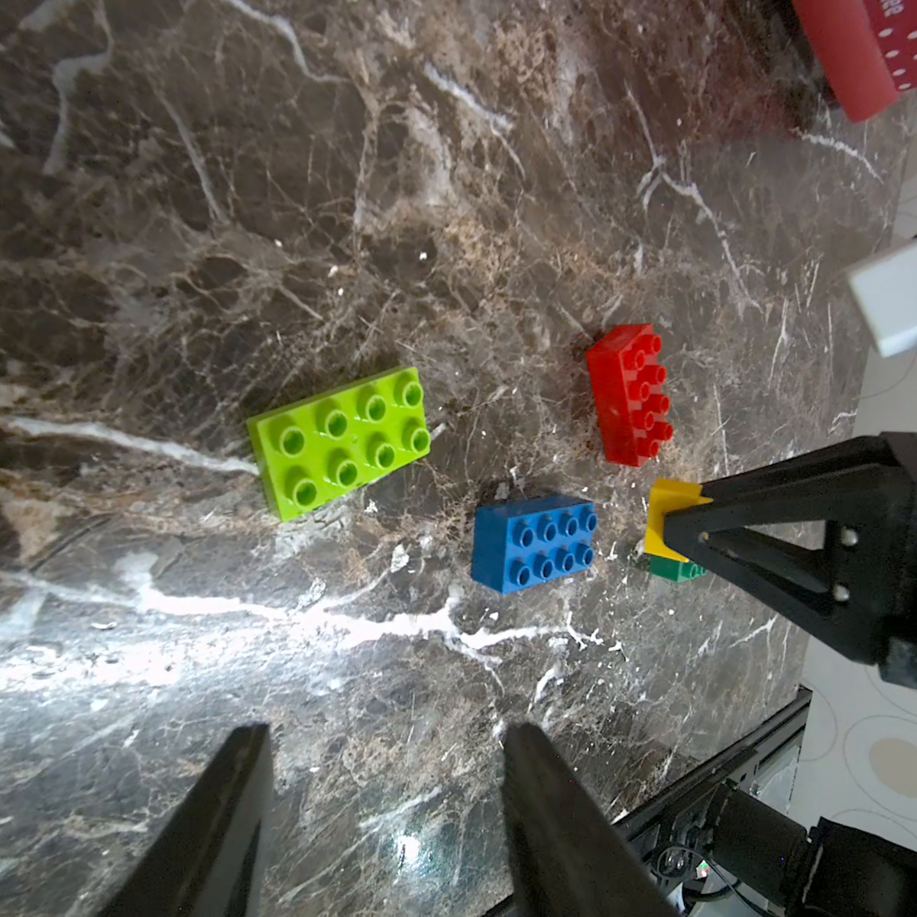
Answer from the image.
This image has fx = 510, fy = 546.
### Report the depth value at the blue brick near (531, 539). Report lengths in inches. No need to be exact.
9 in

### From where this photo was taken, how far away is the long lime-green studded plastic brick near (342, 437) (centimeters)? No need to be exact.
17 cm

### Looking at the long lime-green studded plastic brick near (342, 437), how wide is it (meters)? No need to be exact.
0.03 m

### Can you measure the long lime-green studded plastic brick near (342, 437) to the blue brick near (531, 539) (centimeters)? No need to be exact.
10 cm

